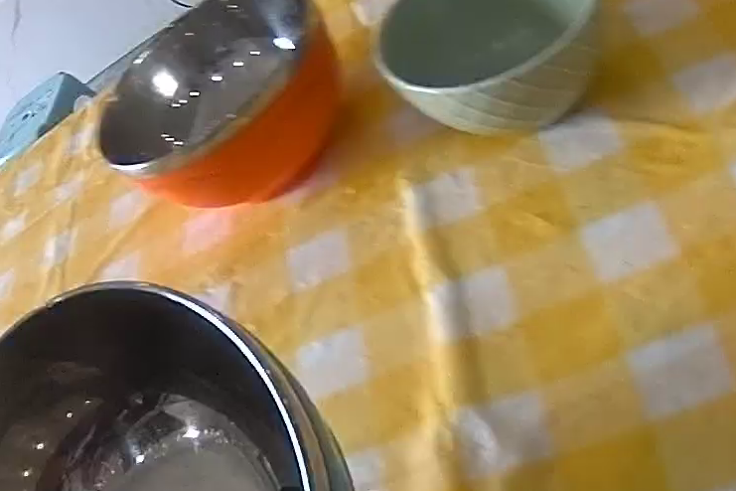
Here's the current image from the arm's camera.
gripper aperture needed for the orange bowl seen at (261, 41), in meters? 0.106 m
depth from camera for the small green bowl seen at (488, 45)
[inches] 12.1 in
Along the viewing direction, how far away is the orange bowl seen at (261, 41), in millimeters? 348 mm
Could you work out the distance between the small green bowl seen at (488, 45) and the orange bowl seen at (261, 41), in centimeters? 11.3 cm
